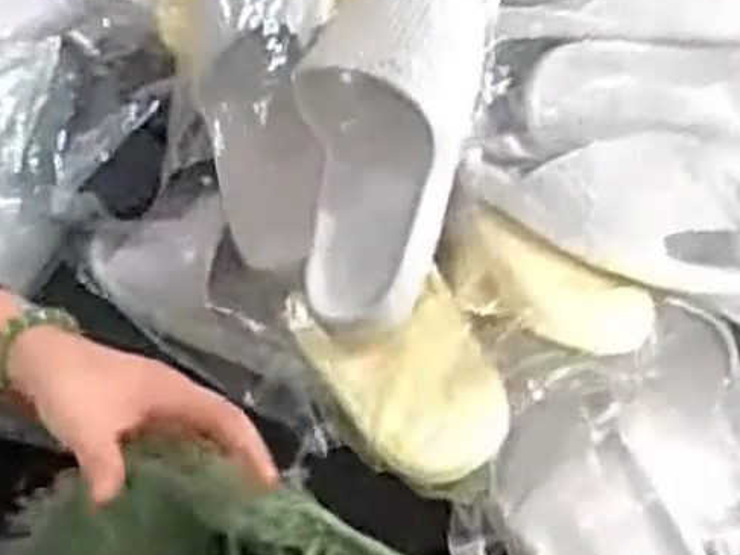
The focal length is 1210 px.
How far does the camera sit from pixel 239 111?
2.853ft

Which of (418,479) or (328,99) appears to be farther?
(328,99)

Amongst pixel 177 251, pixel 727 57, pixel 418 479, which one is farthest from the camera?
pixel 177 251

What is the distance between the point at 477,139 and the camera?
798 mm

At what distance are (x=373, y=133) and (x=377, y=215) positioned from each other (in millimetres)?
55

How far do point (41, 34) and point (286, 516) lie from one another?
686 millimetres

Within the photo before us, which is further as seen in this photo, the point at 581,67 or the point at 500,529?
the point at 581,67

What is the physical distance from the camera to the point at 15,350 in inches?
27.03

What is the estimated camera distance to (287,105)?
0.838 meters

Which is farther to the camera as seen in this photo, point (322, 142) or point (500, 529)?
point (322, 142)

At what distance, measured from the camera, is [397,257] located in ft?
2.635

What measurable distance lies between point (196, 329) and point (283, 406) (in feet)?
0.380

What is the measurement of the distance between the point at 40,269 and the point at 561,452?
438 millimetres

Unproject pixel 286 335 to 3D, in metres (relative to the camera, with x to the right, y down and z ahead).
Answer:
(-0.058, 0.040, 0.834)

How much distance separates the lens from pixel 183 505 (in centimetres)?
67.1

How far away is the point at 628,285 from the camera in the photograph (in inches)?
28.57

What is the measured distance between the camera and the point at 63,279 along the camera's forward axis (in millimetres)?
951

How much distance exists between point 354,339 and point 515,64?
22.9cm

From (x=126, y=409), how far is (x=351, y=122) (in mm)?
257

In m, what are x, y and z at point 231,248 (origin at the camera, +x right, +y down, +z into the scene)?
(-0.105, -0.022, 0.915)

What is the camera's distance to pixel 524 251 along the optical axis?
2.487ft

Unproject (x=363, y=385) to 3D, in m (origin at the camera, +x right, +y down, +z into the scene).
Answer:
(-0.004, 0.069, 0.769)

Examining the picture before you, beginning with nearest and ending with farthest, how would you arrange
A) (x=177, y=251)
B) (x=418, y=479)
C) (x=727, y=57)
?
1. (x=418, y=479)
2. (x=727, y=57)
3. (x=177, y=251)
